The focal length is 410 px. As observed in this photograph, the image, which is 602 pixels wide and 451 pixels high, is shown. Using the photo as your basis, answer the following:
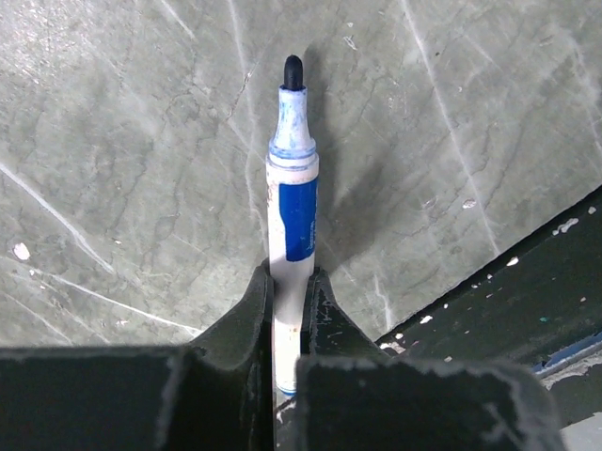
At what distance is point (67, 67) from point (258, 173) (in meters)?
0.052

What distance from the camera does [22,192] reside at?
0.405 ft

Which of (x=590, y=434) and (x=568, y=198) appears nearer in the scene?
(x=568, y=198)

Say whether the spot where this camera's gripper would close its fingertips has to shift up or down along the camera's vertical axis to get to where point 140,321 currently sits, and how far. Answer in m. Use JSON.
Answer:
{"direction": "down", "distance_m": 0.020}

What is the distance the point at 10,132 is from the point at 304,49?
8.2 cm

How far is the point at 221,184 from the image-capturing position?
116mm

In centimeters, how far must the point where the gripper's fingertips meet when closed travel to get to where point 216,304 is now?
3.2

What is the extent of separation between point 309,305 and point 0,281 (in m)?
0.123

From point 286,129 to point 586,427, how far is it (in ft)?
0.698

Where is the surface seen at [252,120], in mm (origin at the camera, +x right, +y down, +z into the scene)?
(-12, -26, 103)

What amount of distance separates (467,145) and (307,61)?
0.046m

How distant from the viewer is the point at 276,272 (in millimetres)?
122

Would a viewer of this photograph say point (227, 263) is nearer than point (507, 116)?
No

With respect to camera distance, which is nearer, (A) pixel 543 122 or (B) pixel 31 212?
(A) pixel 543 122

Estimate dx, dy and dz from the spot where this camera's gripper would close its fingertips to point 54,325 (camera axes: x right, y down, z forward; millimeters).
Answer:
(-100, 23, 20)

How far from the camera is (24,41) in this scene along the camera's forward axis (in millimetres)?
95

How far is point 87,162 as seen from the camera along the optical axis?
0.376ft

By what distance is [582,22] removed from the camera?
3.25 inches

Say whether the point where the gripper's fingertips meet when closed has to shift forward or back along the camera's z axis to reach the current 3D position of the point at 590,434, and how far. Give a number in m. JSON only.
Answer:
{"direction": "forward", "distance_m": 0.048}

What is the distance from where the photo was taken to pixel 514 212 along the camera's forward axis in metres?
0.116

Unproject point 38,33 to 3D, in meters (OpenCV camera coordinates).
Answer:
(-0.059, -0.043, 0.093)

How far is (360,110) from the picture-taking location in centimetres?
9.9

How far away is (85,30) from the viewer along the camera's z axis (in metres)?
0.092

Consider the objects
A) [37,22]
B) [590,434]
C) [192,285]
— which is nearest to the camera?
[37,22]

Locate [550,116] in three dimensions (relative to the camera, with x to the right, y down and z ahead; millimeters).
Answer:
(61, -27, 96)

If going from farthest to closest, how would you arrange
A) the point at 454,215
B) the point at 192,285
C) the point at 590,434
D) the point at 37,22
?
the point at 590,434, the point at 192,285, the point at 454,215, the point at 37,22

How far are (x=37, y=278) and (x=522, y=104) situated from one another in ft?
0.545
